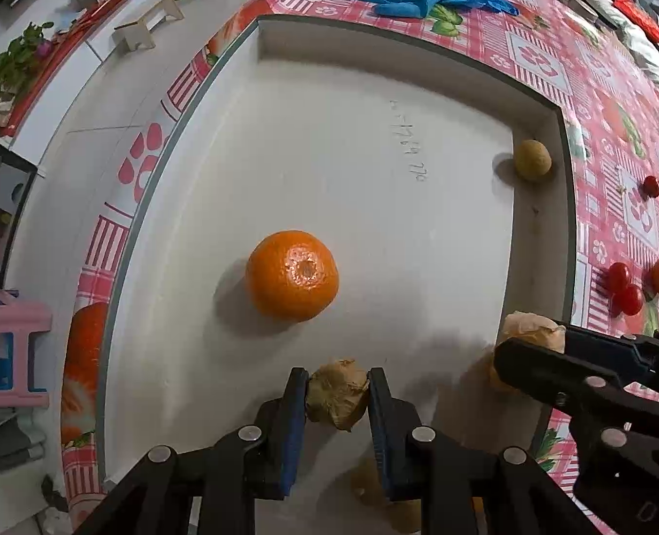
(1) Out of pixel (139, 185) and pixel (267, 405), which is closer in? Answer in a sentence.
Solution: Comparing pixel (139, 185) with pixel (267, 405), the nearer to the camera is pixel (267, 405).
(2) I want the depth gap: how far behind pixel (133, 291) is the tray at (537, 239)? Roughly is fine. Answer in a sentence.
Solution: The difference in camera distance, the tray at (537, 239) minus pixel (133, 291), is 3 centimeters.
(3) Which would the camera see as farther away: pixel (214, 458) or pixel (287, 199)? Answer in a sentence.
Solution: Of pixel (214, 458) and pixel (287, 199), the one farther from the camera is pixel (287, 199).
